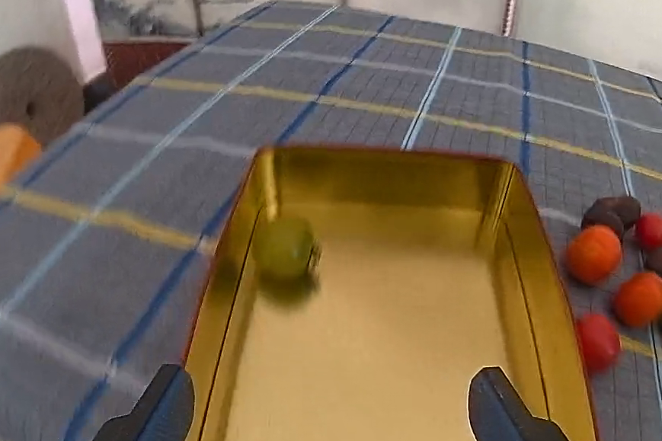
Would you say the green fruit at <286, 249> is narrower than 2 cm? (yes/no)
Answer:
No.
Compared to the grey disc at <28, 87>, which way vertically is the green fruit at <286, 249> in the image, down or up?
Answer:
Down.
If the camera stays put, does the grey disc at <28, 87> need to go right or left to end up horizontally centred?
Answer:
Right.
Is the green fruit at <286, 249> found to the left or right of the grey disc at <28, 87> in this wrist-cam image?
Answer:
Right.
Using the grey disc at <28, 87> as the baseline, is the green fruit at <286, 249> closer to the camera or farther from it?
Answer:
Closer.
